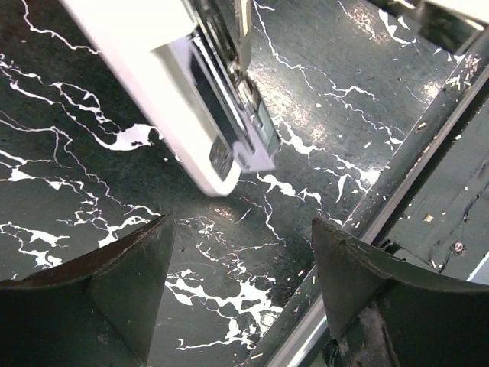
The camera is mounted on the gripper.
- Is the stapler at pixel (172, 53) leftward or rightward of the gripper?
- Confirmed: left.
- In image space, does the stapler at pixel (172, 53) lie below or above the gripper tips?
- The stapler at pixel (172, 53) appears above the gripper tips in the photo.
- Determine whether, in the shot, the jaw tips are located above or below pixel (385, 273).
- In the shot, the jaw tips are above pixel (385, 273).
